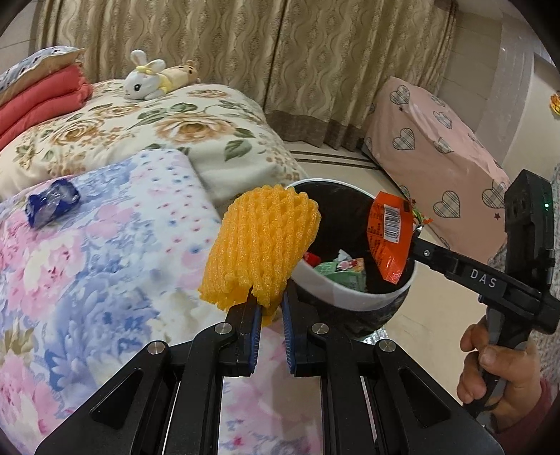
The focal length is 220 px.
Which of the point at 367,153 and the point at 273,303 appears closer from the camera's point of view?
the point at 273,303

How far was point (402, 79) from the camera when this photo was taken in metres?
1.42

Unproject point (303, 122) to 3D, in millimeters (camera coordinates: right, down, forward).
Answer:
(187, -812, 1576)

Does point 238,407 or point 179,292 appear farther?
point 179,292

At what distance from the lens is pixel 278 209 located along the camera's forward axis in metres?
0.12

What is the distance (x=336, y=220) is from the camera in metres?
0.36

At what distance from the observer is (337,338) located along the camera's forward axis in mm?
71

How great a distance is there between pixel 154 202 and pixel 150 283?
12.7cm

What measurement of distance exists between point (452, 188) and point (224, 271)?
1.53m

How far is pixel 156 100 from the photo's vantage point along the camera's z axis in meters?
0.53

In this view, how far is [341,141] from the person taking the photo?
1750 mm

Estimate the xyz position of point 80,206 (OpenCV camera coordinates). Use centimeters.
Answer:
(-29.8, -3.3, 23.0)

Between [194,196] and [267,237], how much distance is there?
216mm

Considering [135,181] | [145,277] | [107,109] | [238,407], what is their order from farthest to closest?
[107,109], [135,181], [145,277], [238,407]

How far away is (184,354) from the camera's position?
0.211ft

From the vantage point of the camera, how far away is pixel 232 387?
0.454 feet

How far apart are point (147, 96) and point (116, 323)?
29.08 inches

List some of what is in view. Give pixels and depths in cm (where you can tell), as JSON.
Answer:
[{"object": "trash bin", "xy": [352, 294], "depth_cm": 19.0}, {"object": "orange snack wrapper", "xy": [388, 235], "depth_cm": 15.5}, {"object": "pink heart-print cover", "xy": [434, 153], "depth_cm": 115.9}, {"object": "yellow foam fruit net", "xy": [261, 246]}, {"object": "blue wrapper", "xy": [51, 205]}, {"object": "plush rabbit", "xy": [144, 80], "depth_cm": 51.2}]
